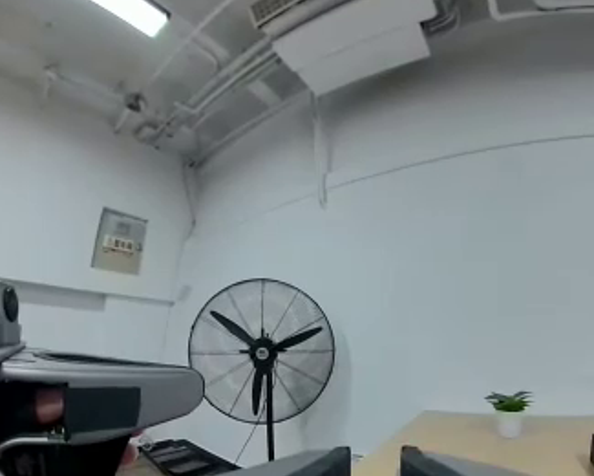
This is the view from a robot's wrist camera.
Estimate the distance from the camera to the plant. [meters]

About 0.61 meters

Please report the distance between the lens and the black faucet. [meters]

Not in the image

